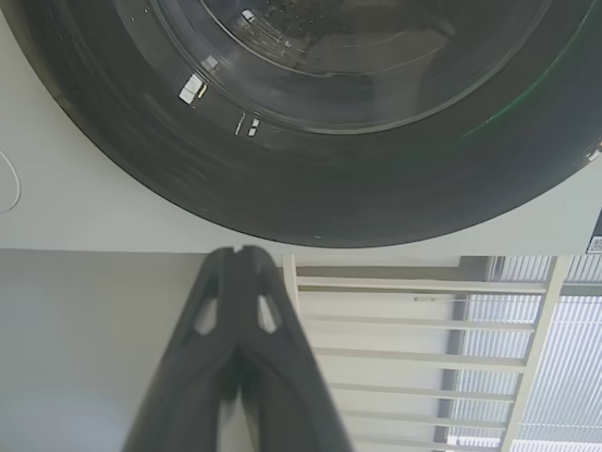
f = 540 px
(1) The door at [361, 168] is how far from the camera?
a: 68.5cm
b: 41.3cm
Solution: b
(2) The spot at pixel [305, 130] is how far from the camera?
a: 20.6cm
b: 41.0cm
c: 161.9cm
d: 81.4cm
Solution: b
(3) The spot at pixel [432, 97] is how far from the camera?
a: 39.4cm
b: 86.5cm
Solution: a
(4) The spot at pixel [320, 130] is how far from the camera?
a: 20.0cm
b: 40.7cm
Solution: b
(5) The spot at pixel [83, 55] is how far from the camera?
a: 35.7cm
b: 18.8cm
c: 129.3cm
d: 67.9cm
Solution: a
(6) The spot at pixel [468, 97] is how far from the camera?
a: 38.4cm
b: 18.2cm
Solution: a
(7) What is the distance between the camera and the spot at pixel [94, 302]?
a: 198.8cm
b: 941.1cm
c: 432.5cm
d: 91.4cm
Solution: d
